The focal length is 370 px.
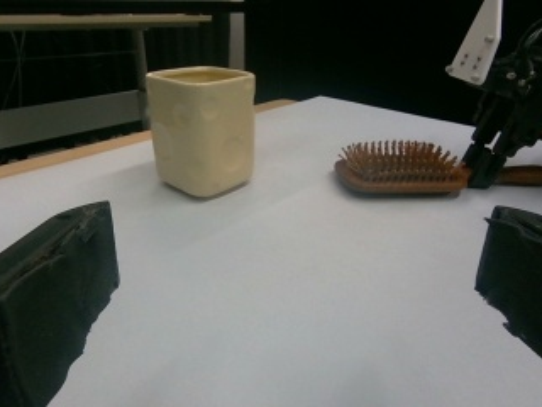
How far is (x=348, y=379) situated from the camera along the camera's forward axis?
0.624 feet

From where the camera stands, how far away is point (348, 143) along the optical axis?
0.517 metres

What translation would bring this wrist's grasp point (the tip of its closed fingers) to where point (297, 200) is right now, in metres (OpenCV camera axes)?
(0.019, -0.010, 0.249)

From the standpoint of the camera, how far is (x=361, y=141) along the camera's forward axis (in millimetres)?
528

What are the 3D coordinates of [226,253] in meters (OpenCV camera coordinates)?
(-0.034, 0.038, 0.281)

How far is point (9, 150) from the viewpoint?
168.0 centimetres

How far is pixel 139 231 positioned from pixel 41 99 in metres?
1.783

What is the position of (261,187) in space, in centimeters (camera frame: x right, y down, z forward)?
(-1.0, -1.7, 38.6)

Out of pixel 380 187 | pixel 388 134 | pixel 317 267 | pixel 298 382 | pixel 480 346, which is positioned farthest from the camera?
pixel 388 134

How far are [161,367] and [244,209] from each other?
0.575 feet

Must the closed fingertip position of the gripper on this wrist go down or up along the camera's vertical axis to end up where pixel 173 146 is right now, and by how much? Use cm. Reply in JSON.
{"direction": "up", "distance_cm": 6.0}

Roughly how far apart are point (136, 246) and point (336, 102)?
55.2 cm

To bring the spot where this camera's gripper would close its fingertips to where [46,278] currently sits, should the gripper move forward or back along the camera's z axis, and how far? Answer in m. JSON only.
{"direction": "back", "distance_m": 0.049}

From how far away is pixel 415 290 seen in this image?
9.94 inches

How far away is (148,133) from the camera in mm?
585

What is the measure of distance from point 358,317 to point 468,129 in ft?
1.594

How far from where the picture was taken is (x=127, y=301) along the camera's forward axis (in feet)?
0.762

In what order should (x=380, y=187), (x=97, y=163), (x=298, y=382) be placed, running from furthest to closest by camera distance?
(x=97, y=163) > (x=380, y=187) > (x=298, y=382)

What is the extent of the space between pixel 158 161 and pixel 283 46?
1.165 metres

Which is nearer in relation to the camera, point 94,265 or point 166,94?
point 94,265

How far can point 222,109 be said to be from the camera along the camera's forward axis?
0.322 m

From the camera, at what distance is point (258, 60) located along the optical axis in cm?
151.1

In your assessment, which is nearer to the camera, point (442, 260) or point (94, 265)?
point (94, 265)

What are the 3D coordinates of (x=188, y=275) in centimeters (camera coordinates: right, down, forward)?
(-5.8, 5.0, 25.7)

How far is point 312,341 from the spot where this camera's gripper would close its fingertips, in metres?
0.121

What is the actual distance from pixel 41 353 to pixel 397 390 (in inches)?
6.87

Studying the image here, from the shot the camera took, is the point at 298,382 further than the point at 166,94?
No
